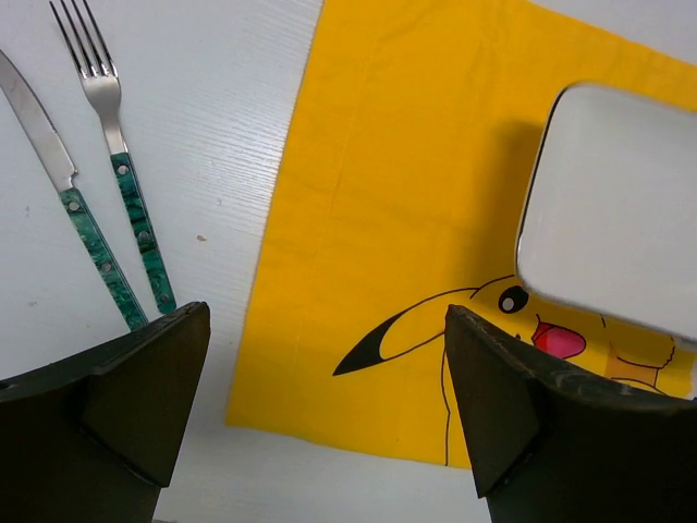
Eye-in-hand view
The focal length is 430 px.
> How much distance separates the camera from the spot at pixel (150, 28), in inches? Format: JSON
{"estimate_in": 11.7}
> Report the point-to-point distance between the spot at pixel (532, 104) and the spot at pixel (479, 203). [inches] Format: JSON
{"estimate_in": 3.8}
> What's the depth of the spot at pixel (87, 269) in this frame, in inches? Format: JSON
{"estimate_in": 11.6}
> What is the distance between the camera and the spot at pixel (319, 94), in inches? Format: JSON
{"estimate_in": 12.6}
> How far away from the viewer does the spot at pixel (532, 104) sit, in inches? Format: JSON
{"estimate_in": 14.0}
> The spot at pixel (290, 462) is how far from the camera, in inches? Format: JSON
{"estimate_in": 12.8}
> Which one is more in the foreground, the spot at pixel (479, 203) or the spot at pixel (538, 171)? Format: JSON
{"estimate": "spot at pixel (538, 171)"}
